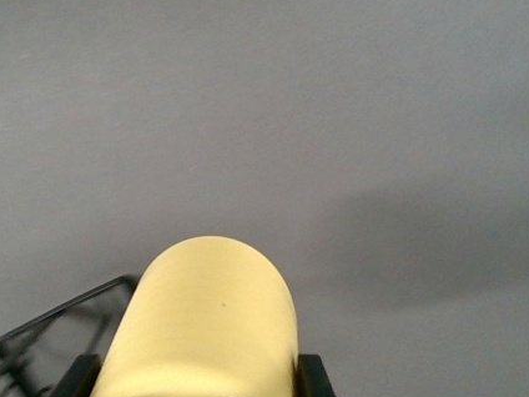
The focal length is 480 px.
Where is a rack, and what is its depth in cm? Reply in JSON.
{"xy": [56, 330], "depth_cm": 37.7}
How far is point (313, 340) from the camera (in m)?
0.35
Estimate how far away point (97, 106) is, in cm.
32.7
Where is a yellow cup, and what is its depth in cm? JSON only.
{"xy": [198, 348], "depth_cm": 12.2}
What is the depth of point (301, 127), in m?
0.31
